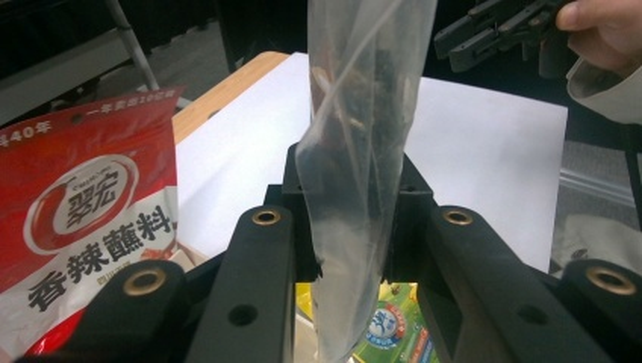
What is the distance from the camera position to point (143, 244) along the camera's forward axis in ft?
0.919

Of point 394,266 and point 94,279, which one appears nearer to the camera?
point 394,266

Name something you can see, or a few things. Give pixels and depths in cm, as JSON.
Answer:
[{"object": "red seasoning packet", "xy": [84, 220], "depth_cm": 23.1}]

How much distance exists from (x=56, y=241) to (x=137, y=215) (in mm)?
63

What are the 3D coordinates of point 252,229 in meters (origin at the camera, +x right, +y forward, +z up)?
(-0.015, 0.074, -0.011)

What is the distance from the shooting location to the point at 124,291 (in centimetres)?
5.8

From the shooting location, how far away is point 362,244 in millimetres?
85

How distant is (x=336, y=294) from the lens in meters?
0.093

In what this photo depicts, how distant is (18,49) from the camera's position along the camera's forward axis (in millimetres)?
1384

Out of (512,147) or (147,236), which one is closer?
(147,236)

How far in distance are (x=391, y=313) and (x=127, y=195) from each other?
0.243 metres

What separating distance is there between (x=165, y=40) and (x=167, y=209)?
2.309 metres

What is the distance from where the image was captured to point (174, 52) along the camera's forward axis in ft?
7.222

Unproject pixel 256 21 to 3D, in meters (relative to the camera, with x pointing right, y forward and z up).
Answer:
(-0.288, 1.465, 0.717)

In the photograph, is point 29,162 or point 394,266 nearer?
point 394,266

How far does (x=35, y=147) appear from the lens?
17.6cm

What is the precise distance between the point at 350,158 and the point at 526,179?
42.6cm

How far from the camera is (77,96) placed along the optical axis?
1.863 meters
